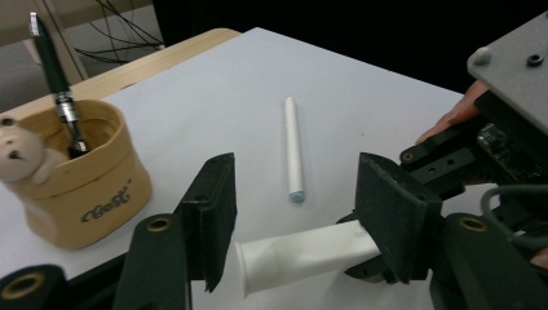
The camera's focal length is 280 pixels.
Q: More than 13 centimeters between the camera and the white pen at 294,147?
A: Yes
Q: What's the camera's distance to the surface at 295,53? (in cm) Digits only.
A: 44.1
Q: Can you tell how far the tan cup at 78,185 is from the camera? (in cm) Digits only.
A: 17.0
